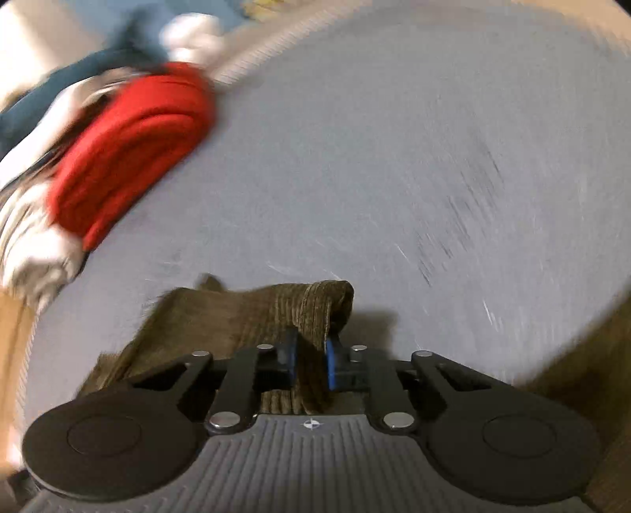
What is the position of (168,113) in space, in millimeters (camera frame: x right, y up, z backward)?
(-355, 373, -585)

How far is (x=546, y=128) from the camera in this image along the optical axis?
21.0 centimetres

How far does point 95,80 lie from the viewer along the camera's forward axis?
1.889 feet

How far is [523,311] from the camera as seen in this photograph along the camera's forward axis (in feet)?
0.526

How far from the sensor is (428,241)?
0.229 m

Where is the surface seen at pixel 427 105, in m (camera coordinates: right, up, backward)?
(0.145, 0.206, -0.318)

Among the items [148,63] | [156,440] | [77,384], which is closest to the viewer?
[156,440]

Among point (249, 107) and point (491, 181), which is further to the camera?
point (249, 107)

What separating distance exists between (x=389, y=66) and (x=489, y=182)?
0.350 meters

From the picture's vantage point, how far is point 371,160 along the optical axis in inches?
12.46

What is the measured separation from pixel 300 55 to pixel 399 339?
851 mm

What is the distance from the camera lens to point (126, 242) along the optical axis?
626mm

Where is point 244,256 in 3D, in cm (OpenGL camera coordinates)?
(-8.3, 1.2, -34.7)

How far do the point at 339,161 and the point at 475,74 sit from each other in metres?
0.245

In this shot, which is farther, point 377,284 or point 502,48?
point 502,48

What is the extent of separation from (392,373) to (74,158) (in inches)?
35.92

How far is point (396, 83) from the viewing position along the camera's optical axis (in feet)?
1.250

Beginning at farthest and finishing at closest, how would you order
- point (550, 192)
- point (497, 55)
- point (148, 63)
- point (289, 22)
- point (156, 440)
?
1. point (289, 22)
2. point (148, 63)
3. point (497, 55)
4. point (550, 192)
5. point (156, 440)

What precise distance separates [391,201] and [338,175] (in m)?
0.088

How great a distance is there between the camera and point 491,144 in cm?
24.0

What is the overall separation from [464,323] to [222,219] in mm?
354

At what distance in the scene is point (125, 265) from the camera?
55.1cm

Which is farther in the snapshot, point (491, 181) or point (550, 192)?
point (491, 181)
